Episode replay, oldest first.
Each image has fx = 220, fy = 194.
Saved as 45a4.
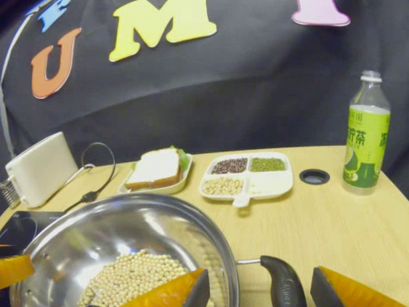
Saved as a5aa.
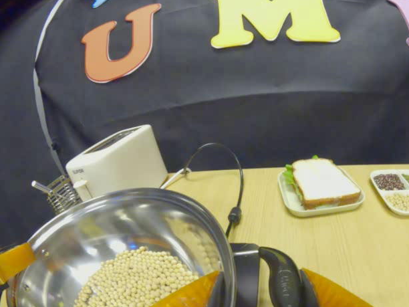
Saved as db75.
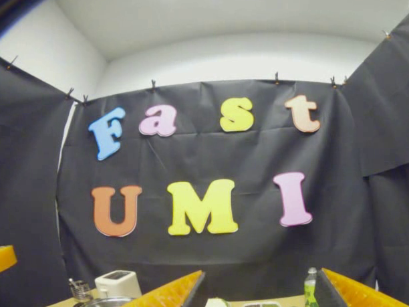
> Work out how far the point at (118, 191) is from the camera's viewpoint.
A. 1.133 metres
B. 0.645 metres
A.
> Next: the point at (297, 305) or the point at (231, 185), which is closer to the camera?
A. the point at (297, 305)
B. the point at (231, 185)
A.
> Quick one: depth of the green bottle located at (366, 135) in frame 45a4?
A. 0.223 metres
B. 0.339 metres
A.
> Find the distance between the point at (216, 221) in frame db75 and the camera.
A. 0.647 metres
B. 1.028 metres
B.
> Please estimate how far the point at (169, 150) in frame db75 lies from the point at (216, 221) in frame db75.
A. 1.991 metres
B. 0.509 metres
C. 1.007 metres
B.
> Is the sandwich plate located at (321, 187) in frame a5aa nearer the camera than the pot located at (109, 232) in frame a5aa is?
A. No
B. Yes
A.
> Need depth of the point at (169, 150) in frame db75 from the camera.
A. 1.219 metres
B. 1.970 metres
A.
